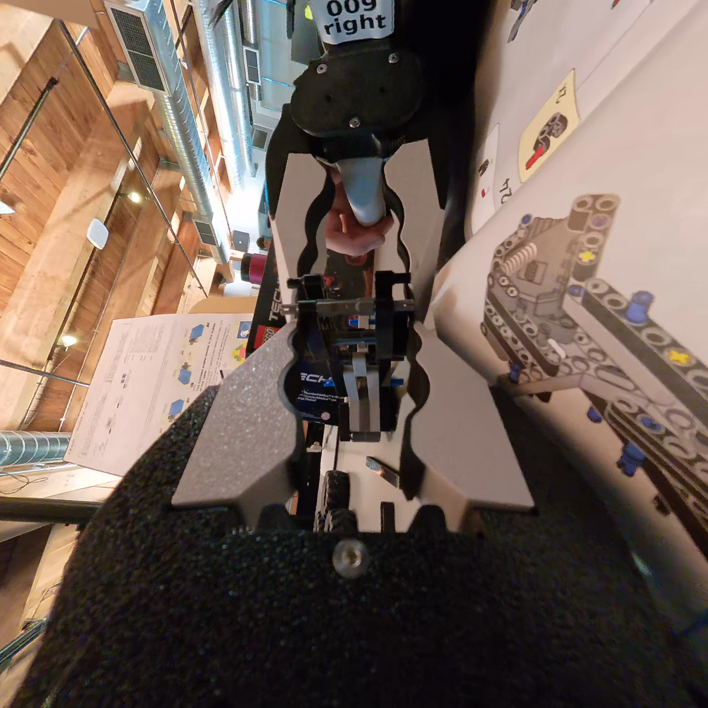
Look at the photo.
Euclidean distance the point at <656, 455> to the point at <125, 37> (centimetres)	462
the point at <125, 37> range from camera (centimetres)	279
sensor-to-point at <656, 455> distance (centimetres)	6
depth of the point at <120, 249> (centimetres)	417
